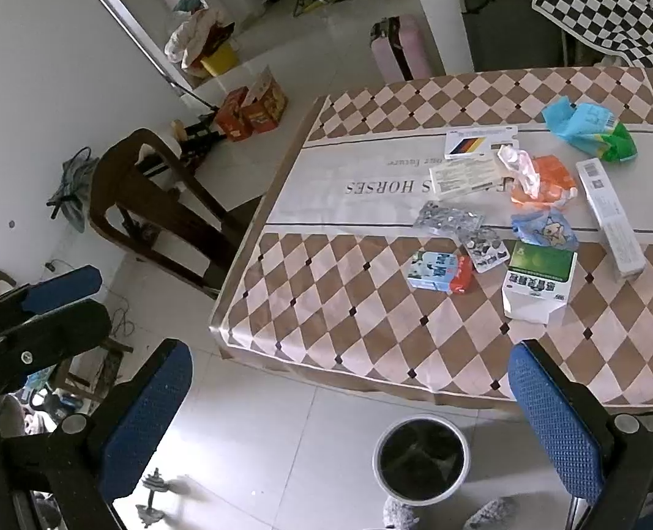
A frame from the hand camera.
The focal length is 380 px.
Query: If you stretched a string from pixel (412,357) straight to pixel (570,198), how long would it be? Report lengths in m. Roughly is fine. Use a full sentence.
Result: The estimated distance from pixel (570,198) to pixel (412,357) is 0.37 meters.
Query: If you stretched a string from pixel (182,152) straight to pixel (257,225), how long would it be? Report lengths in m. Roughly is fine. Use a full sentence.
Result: The estimated distance from pixel (257,225) to pixel (182,152) is 2.15 meters.
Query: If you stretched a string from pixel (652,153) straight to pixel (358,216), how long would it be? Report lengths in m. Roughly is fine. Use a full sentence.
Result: The estimated distance from pixel (358,216) to pixel (652,153) is 0.59 meters.
